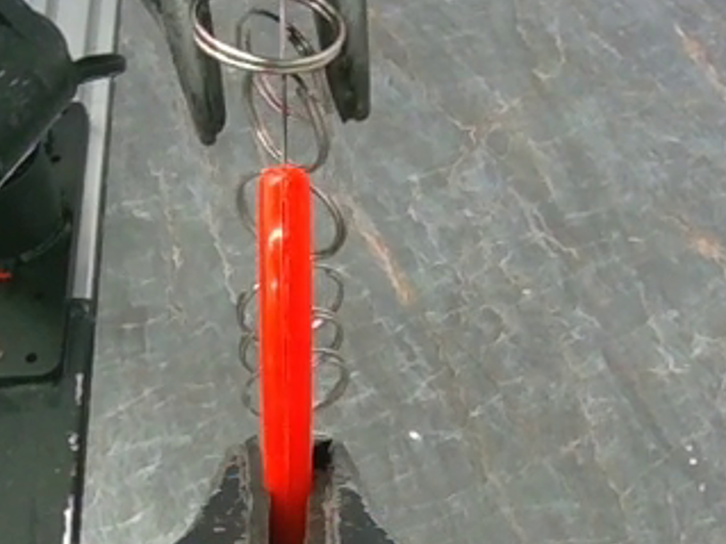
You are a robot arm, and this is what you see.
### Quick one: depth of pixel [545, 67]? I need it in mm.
The depth is 639 mm.

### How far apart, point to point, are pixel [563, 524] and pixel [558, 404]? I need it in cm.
About 6.4 cm, straight-line.

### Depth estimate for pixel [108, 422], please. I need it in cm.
Its depth is about 47.7 cm.

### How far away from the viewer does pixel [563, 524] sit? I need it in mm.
Pixel [563, 524] sits about 448 mm away.

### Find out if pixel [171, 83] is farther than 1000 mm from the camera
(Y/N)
N.

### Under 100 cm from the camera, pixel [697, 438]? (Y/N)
Y.

